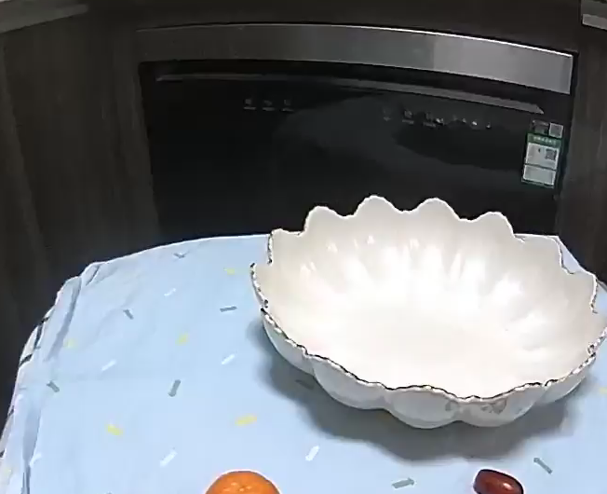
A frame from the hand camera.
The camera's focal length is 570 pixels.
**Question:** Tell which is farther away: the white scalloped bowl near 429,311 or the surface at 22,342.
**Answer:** The surface at 22,342

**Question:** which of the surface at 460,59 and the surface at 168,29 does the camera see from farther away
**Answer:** The surface at 168,29

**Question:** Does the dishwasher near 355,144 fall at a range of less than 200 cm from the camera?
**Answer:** Yes

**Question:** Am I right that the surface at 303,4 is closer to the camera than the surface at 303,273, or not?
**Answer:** No

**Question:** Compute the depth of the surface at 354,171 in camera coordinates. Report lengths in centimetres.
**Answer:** About 76.6 cm

